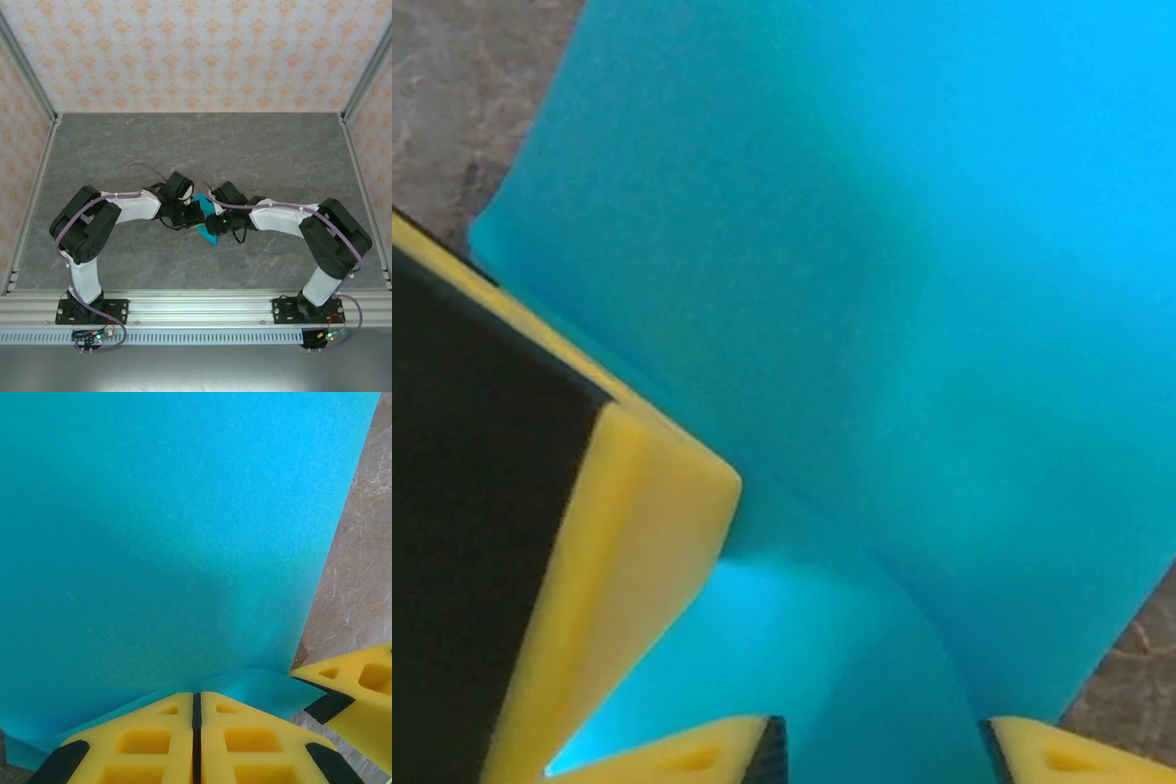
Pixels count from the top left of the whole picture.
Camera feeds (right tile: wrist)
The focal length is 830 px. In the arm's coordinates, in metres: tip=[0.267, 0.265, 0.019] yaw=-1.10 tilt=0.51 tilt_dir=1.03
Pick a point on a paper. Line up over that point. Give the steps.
Paper: pixel (1043, 259)
Where the gripper would land: (889, 748)
Error right in the picture: about 0.017 m
Error up in the picture: about 0.055 m
Picture right, in the arm's axes = (cos(yaw), sin(yaw)) = (cos(-1.10), sin(-1.10)) = (0.454, -0.891)
Picture up, in the arm's axes = (-sin(yaw), cos(yaw)) = (0.891, 0.454)
Move = error right * picture right + error up * picture up = 0.017 * (0.454, -0.891) + 0.055 * (0.891, 0.454) = (0.057, 0.010) m
New position = tip + move = (0.267, 0.265) + (0.057, 0.010) = (0.324, 0.275) m
Length of the move = sqrt(0.057^2 + 0.010^2) = 0.058 m
Already lined up (within 0.02 m)? 0.058 >= 0.02, so no
